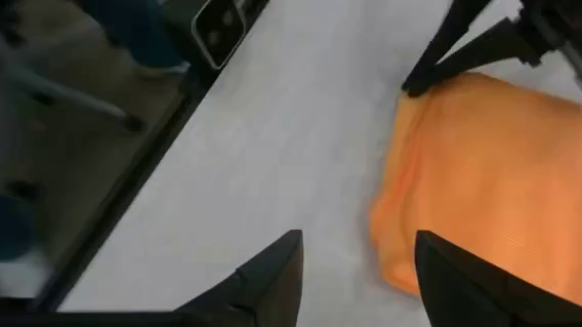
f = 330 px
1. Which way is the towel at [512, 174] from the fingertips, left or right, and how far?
Right 11 cm
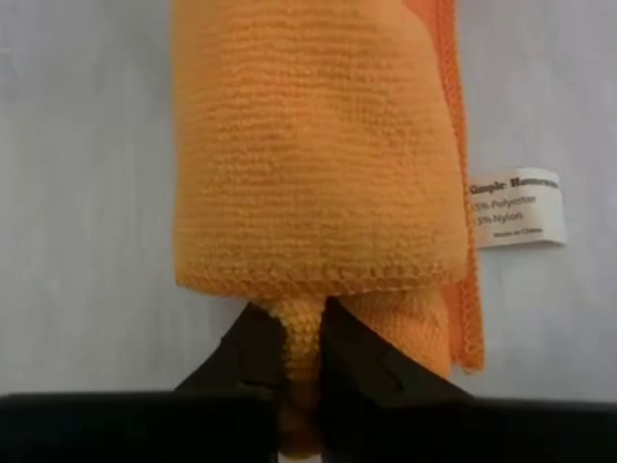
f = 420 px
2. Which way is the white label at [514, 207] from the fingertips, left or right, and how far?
Right 6 cm
